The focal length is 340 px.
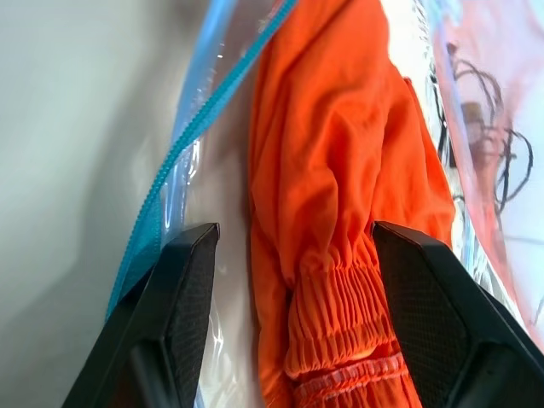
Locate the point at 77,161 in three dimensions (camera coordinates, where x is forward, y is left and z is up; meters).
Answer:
(0.086, 0.051, 0.011)

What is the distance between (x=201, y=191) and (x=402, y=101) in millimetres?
107

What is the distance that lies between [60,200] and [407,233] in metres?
0.088

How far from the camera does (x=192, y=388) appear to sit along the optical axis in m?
0.073

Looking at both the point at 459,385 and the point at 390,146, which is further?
the point at 390,146

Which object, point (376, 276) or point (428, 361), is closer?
point (428, 361)

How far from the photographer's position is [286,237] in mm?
107

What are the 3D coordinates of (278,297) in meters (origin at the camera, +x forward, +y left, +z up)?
(0.110, -0.002, -0.030)

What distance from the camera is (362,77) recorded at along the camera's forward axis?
0.415ft

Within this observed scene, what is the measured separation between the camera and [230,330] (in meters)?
0.114

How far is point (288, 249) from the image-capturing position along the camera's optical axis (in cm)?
10.7

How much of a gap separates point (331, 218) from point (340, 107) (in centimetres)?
3.9

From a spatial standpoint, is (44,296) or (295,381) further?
(295,381)

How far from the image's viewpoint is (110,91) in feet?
0.316

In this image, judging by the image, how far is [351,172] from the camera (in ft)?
0.377

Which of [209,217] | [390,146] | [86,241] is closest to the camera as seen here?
[86,241]

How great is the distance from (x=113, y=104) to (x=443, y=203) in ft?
0.556

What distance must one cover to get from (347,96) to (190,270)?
8.3 cm

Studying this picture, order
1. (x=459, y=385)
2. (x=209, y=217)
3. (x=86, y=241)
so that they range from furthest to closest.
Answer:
(x=209, y=217) > (x=86, y=241) > (x=459, y=385)

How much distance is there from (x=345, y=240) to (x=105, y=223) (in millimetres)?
72

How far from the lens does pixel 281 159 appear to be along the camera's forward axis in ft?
0.354

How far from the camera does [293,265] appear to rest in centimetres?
10.8

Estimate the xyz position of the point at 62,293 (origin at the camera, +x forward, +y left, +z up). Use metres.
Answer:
(0.080, 0.050, -0.021)
